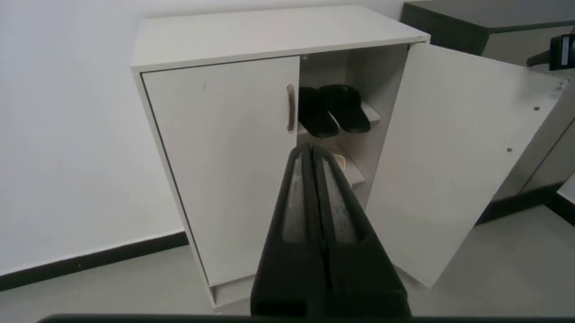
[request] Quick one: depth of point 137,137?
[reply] Approx. 0.663m.
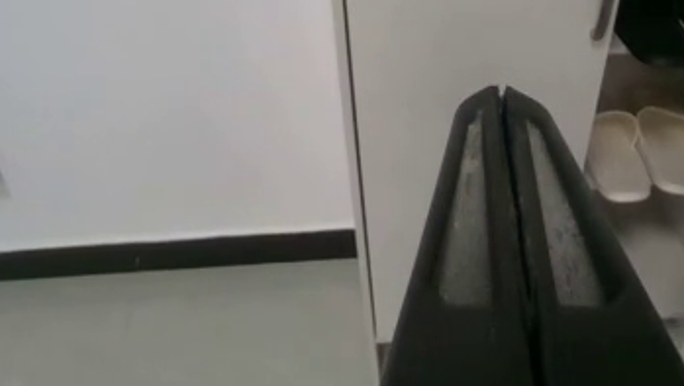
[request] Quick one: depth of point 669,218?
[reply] Approx. 0.857m.
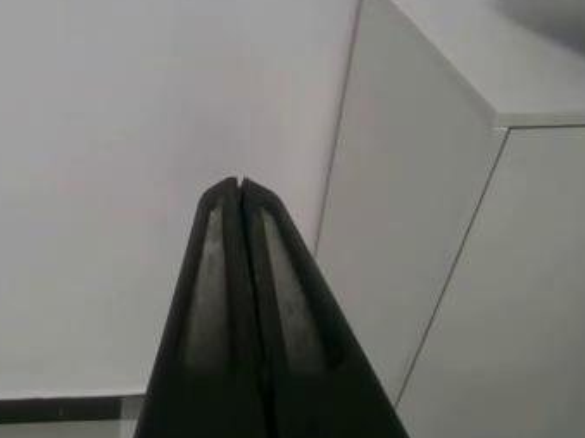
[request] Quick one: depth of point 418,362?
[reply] Approx. 0.434m.
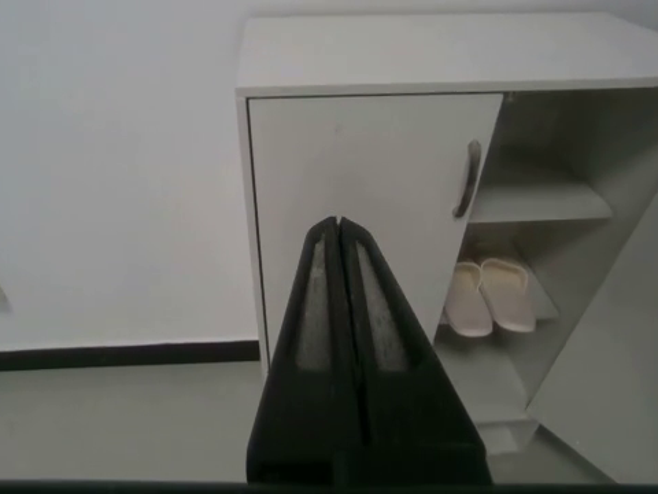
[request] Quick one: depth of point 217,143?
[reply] Approx. 0.624m.
